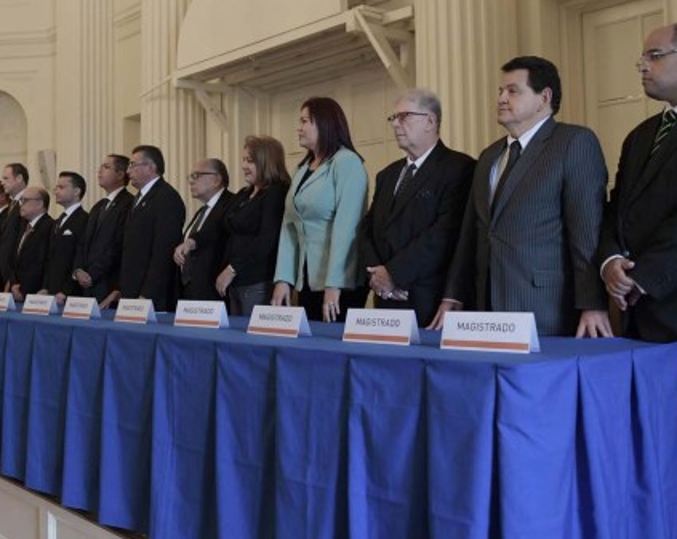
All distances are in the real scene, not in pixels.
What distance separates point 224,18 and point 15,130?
196 inches

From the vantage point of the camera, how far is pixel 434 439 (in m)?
1.58

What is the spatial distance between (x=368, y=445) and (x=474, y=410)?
0.89ft

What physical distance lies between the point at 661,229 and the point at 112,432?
4.94 feet

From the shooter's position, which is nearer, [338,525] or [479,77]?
[338,525]

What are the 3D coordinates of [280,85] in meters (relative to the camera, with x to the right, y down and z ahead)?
(-0.47, -1.49, 7.07)

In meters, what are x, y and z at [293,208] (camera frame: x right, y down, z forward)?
(-0.17, -0.23, 3.37)

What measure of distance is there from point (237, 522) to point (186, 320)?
73cm

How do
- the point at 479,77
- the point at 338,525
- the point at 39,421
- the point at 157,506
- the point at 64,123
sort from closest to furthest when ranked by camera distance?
the point at 338,525, the point at 157,506, the point at 39,421, the point at 479,77, the point at 64,123

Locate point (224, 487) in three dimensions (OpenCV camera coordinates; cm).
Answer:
(-26, 49, 203)

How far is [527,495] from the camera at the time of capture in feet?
4.94

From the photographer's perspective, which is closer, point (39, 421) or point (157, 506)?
point (157, 506)

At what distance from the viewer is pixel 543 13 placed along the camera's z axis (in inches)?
201

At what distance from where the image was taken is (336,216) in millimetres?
3192

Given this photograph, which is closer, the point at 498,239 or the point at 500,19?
the point at 498,239

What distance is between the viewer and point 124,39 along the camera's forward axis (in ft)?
30.8

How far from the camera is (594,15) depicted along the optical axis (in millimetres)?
5181

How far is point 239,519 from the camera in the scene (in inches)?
79.2

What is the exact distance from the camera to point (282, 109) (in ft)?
23.7

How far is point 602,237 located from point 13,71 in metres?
9.47

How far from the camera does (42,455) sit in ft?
9.14

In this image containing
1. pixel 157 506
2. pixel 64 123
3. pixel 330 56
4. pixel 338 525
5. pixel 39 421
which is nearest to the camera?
pixel 338 525

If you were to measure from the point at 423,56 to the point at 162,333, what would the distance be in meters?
3.37
